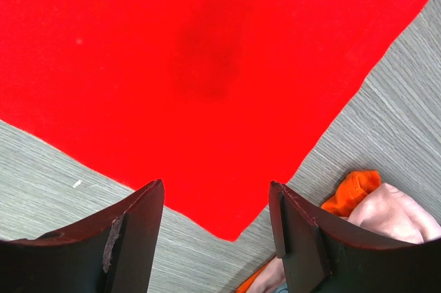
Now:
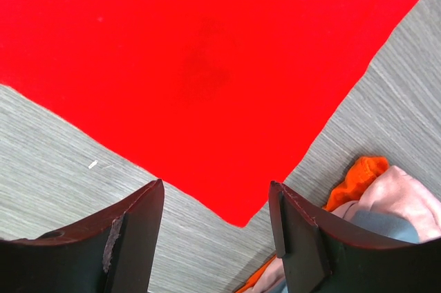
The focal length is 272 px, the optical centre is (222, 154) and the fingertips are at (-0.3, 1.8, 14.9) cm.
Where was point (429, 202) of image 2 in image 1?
[420, 217]
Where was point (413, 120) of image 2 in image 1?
[408, 134]
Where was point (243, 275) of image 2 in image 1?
[233, 283]
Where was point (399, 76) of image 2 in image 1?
[393, 90]
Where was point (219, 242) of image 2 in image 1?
[208, 254]
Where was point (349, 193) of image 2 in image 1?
[339, 209]
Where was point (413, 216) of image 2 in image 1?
[401, 236]
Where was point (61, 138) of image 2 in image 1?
[43, 160]
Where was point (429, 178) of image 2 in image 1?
[422, 189]
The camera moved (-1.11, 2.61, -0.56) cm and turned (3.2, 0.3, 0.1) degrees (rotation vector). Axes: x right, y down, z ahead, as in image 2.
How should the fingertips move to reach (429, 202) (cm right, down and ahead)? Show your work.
Match in image 1: (420, 217)
Lens distortion: small
Without the rotation = (420, 217) rotated by (-3.2, -0.3, -0.1) degrees = (421, 233)
Parallax in y = 233 - 202 = 31 px
Pixels from centre = 233 - 154 = 79 px
Depth = (focal length * move down - pixels from centre * move ahead) / parallax = (272 * 2.61 - 79 * (-0.56)) / 31 = (709.92 - (-44.24)) / 31 = 754.16 / 31 = 24.3 cm
Right of the camera ≈ 18.8 cm
Down from the camera ≈ 4.3 cm
Offset = (right, down, depth) - fingertips = (18.8, 4.3, 24.3) - (-0.3, 1.8, 14.9) = (19.1, 2.5, 9.4) cm
Is that point where the fingertips would close? no
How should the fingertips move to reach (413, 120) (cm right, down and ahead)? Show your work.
Match in image 1: (408, 134)
Lens distortion: small
Without the rotation = (408, 134) rotated by (-3.2, -0.3, -0.1) degrees = (405, 149)
Parallax in y = 149 - 120 = 29 px
Pixels from centre = 149 - 154 = -5 px
Depth = (focal length * move down - pixels from centre * move ahead) / parallax = (272 * 2.61 - (-5) * (-0.56)) / 29 = (709.92 - 2.8) / 29 = 707.12 / 29 = 24.4 cm
Right of the camera ≈ 17.4 cm
Down from the camera ≈ -3.2 cm
Offset = (right, down, depth) - fingertips = (17.4, -3.2, 24.4) - (-0.3, 1.8, 14.9) = (17.7, -5.0, 9.5) cm
Is that point where the fingertips would close? no
